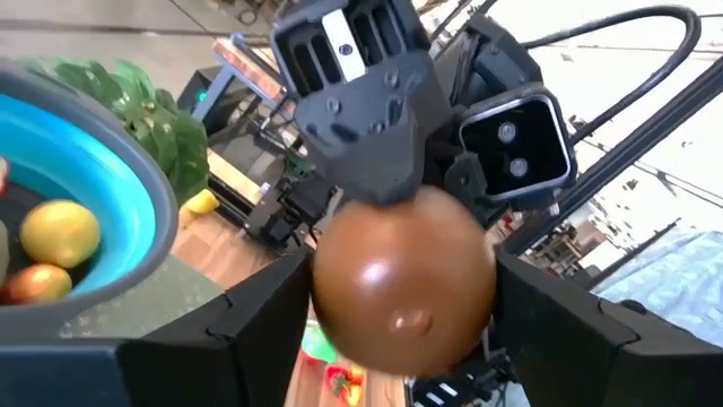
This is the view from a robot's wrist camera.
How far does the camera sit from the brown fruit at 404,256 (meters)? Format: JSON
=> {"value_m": 0.084}
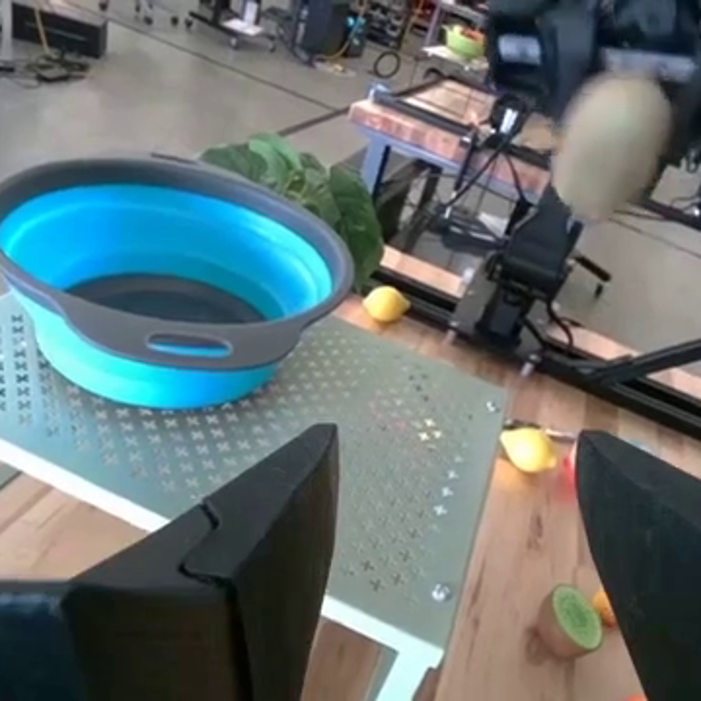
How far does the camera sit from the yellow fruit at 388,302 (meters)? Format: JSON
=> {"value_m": 0.779}
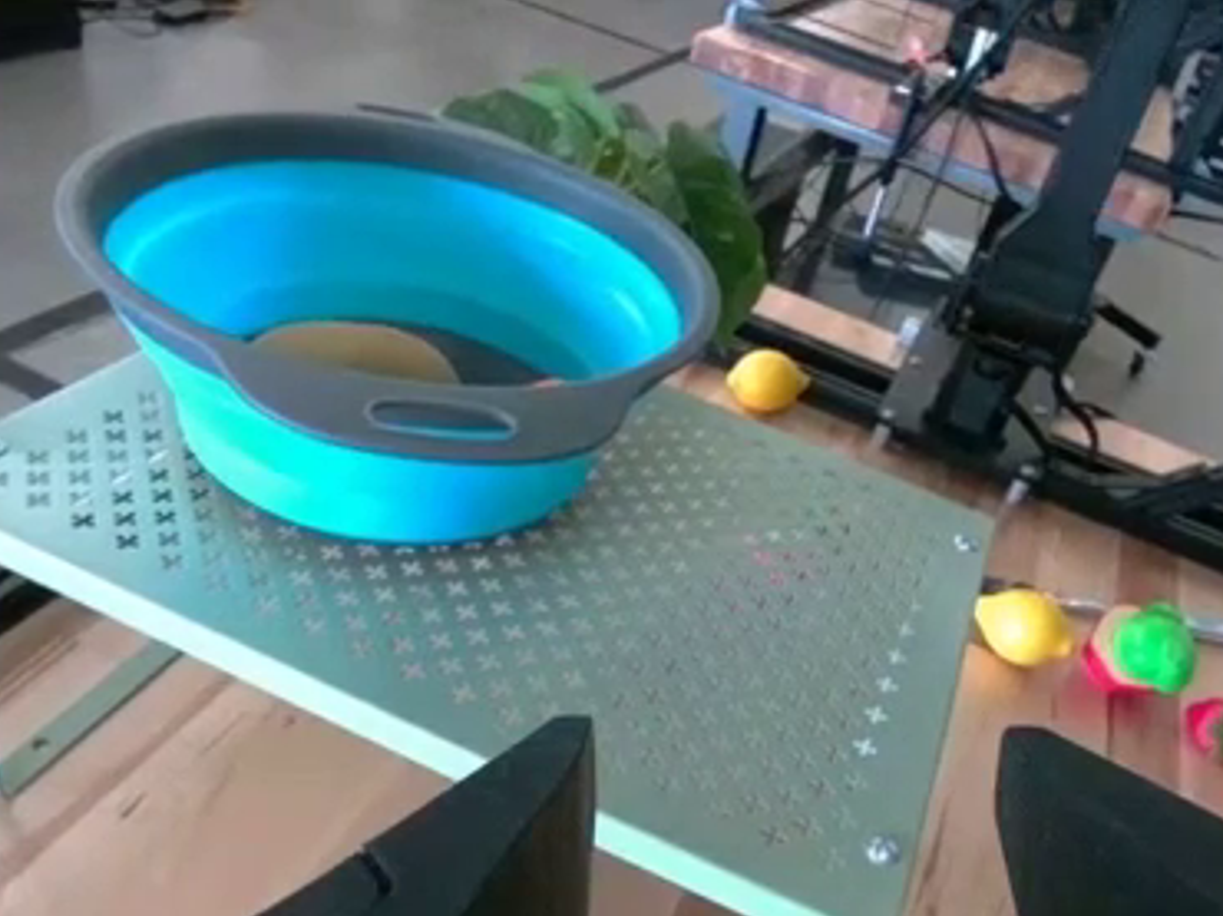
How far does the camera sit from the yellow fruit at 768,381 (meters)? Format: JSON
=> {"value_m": 0.757}
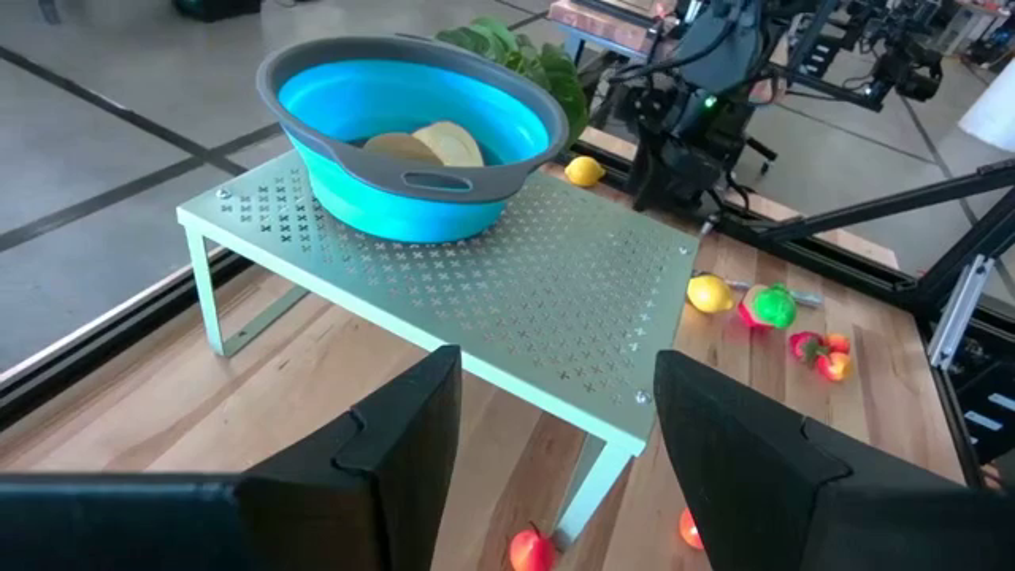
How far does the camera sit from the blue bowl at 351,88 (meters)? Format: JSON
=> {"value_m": 0.391}
